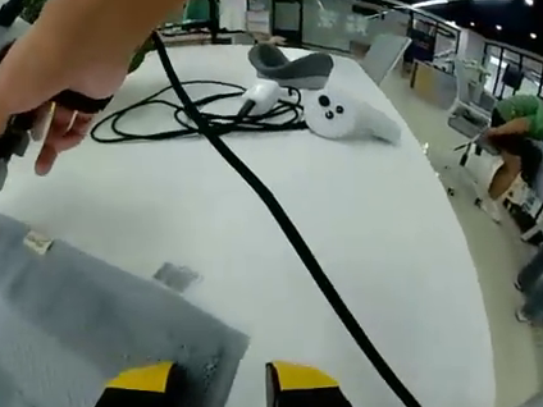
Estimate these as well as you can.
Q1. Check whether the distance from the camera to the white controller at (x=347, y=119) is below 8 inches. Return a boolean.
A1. False

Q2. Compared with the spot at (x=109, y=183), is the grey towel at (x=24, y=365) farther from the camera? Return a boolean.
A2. False

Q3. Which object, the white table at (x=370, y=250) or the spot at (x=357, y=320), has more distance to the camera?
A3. Measured from the camera, the farther of the white table at (x=370, y=250) and the spot at (x=357, y=320) is the white table at (x=370, y=250).

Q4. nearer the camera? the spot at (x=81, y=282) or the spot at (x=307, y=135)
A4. Comparing the spot at (x=81, y=282) and the spot at (x=307, y=135), the smaller distance from the camera belongs to the spot at (x=81, y=282).

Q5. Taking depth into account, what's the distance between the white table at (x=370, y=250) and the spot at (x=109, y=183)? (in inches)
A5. The distance separating the white table at (x=370, y=250) and the spot at (x=109, y=183) is roughly 9.3 inches.

